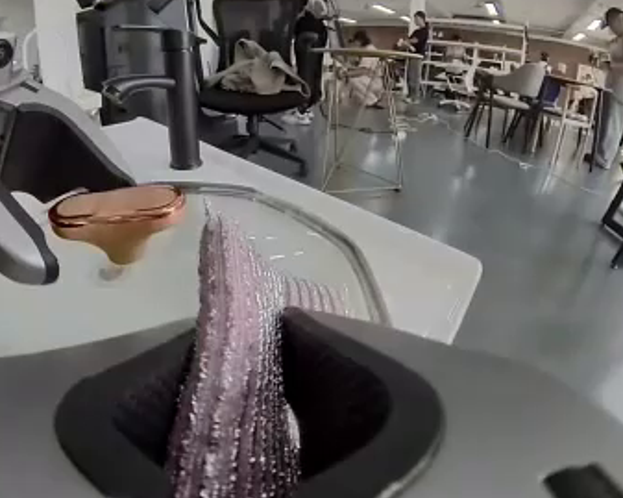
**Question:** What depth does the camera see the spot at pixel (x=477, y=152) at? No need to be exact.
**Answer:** Somewhere near 2051mm.

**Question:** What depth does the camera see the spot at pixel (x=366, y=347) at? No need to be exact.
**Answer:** Somewhere near 84mm.

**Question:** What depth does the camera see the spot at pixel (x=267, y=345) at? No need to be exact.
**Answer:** Somewhere near 102mm.

